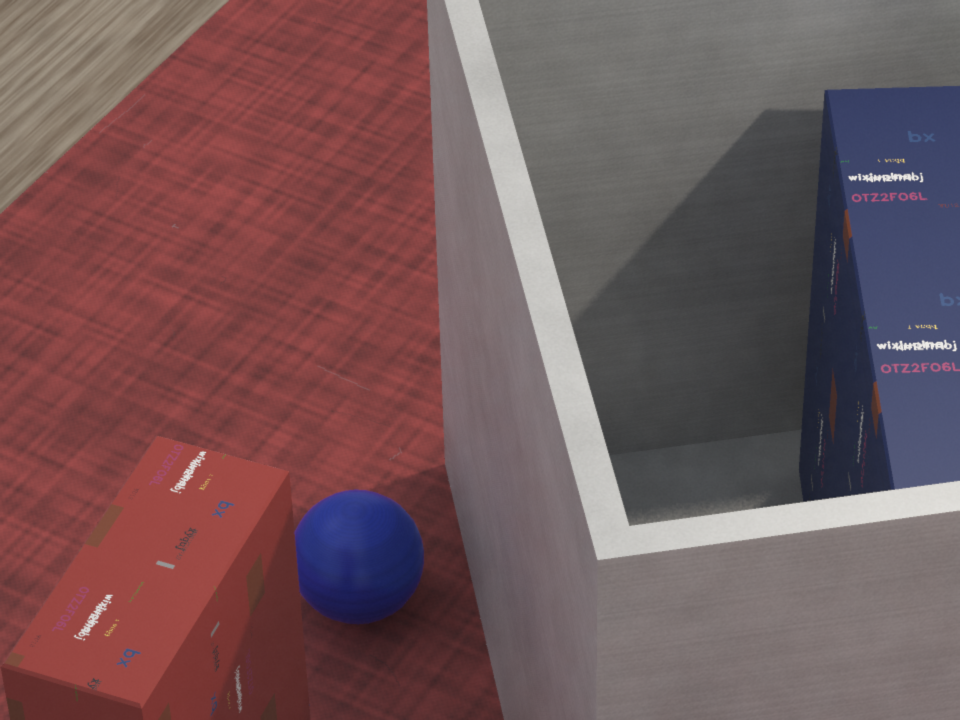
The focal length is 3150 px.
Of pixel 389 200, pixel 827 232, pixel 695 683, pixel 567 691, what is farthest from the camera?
pixel 389 200

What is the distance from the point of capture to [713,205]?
0.996 metres

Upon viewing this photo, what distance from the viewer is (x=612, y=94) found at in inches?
37.77

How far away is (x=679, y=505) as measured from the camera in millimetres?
1045

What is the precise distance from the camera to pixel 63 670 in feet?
2.515

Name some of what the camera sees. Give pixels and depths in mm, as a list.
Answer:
- ball (358, 556): 984 mm

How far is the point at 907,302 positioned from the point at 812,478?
0.490 feet

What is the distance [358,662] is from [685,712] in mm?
248

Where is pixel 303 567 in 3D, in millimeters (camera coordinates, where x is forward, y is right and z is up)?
(992, -56, -65)

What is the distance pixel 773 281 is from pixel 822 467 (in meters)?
0.072

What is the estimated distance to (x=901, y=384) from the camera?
33.47 inches

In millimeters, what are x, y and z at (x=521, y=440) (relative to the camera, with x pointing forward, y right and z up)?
(844, 11, -22)

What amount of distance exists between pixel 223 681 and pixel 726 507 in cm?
28.0

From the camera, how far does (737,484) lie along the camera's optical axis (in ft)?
3.451

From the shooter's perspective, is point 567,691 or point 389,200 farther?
point 389,200

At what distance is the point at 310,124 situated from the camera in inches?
47.39

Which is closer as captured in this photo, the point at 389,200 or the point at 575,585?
the point at 575,585

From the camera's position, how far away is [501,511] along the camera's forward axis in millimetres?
914
